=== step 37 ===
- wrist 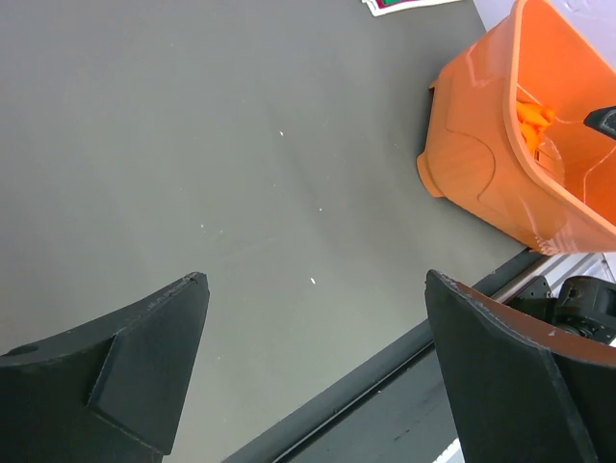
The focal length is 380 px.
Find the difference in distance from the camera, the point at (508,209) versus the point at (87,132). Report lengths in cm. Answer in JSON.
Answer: {"result_cm": 14.8}
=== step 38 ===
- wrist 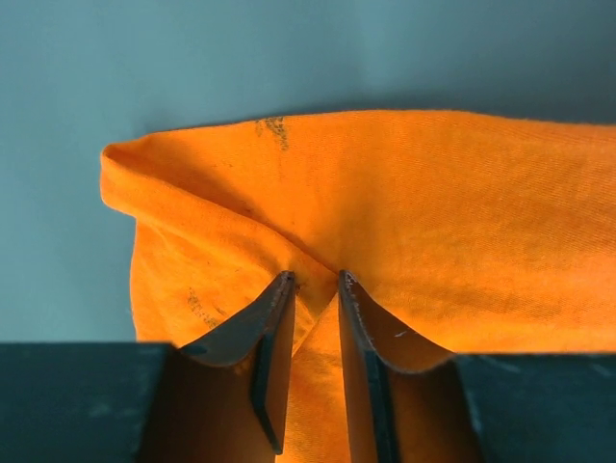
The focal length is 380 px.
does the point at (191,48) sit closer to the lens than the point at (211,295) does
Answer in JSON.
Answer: {"result": true}
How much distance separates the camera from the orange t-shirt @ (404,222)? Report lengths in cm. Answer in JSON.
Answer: {"result_cm": 13.0}
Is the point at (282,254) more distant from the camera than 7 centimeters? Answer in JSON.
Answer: {"result": true}
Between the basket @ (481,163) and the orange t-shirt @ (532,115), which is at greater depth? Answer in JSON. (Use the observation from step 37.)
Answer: {"result": "orange t-shirt"}
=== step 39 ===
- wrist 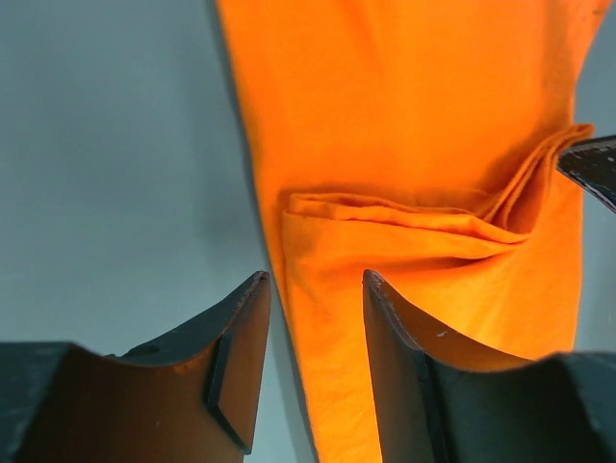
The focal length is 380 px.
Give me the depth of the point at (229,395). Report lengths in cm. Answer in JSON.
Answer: {"result_cm": 8.5}
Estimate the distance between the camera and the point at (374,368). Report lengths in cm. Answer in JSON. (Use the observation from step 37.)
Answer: {"result_cm": 47.1}
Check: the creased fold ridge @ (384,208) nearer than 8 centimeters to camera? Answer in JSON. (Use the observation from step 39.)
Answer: {"result": false}
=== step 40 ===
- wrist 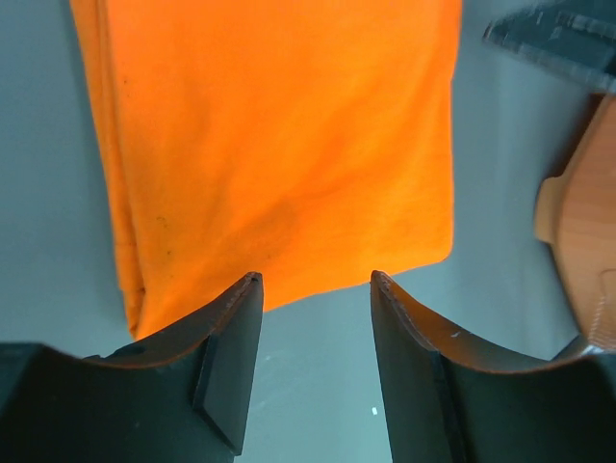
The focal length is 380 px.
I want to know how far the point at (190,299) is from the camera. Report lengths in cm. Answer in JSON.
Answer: {"result_cm": 17.8}
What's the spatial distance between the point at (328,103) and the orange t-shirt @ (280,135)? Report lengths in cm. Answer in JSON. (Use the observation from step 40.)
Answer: {"result_cm": 3.5}
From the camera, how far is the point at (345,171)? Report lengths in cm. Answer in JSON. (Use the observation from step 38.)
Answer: {"result_cm": 12.9}
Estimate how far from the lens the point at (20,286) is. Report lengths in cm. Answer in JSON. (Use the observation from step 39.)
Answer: {"result_cm": 14.3}
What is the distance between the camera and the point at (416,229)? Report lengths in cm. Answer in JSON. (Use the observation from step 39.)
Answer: {"result_cm": 18.5}
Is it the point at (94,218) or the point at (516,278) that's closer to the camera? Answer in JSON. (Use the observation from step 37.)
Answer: {"result": "point at (94,218)"}
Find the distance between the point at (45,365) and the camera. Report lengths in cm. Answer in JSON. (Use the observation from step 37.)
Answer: {"result_cm": 6.2}
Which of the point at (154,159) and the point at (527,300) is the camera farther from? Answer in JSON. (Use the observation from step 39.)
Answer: {"result": "point at (527,300)"}
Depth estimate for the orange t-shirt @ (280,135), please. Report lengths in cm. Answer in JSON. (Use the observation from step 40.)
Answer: {"result_cm": 18.9}
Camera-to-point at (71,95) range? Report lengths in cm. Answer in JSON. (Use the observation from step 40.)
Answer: {"result_cm": 15.4}
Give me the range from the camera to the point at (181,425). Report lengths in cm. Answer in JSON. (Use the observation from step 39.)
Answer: {"result_cm": 6.1}
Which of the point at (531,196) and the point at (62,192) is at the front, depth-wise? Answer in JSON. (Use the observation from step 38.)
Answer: {"result": "point at (531,196)"}
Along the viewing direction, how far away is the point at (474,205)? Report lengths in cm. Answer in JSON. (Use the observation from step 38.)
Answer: {"result_cm": 12.1}
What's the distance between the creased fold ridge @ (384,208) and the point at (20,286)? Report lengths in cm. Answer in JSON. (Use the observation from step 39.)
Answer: {"result_cm": 15.5}
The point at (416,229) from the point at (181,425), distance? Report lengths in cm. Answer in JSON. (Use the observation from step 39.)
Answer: {"result_cm": 14.7}
